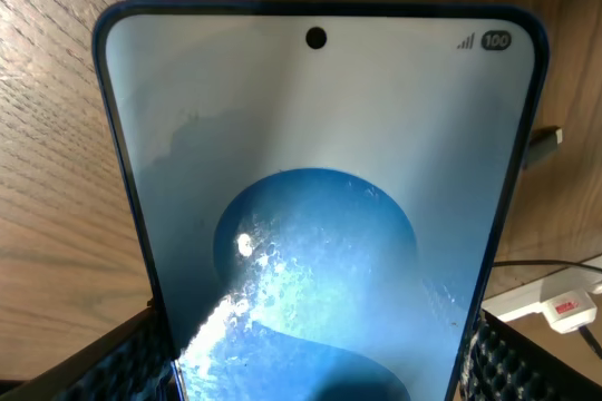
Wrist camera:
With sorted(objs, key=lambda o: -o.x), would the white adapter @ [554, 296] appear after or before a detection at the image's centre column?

Before.

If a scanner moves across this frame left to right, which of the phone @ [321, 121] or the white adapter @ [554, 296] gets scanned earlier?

The phone.

